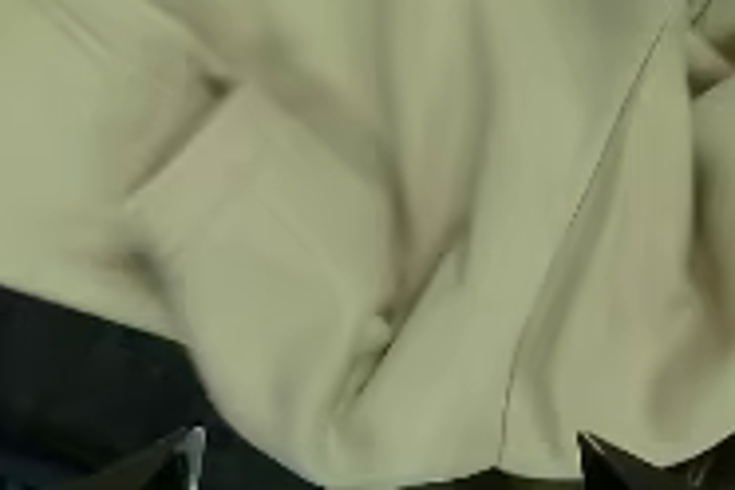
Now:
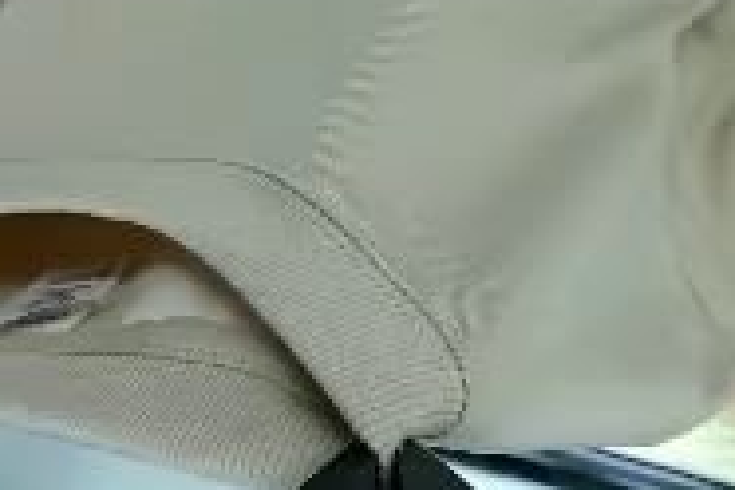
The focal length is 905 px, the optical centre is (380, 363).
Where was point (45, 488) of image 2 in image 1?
out of view
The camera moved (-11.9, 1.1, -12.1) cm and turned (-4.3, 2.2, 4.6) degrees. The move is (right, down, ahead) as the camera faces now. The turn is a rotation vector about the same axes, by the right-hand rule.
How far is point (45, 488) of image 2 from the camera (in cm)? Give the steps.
Match in image 1: out of view, so can't triangulate
Estimated depth ~ 51.8 cm
